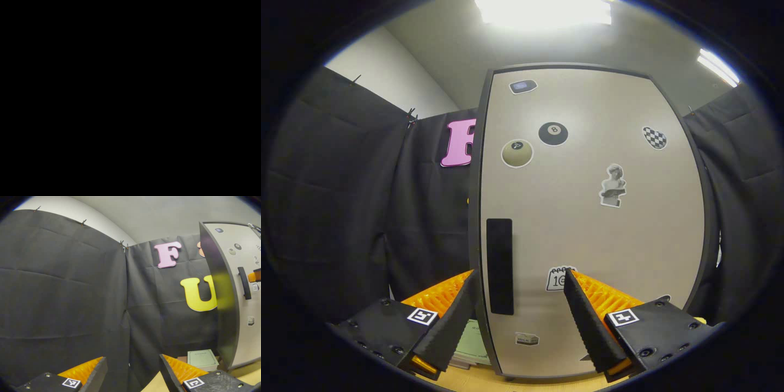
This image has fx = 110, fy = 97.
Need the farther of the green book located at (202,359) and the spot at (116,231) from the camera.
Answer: The spot at (116,231)
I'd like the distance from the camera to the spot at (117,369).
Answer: Roughly 69.9cm
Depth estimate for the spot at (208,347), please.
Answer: Roughly 65.8cm
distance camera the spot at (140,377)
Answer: Roughly 84.3cm
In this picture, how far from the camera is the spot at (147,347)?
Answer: Roughly 88.6cm
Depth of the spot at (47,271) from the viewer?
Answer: Roughly 52.7cm
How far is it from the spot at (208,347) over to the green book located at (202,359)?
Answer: Roughly 29.6cm
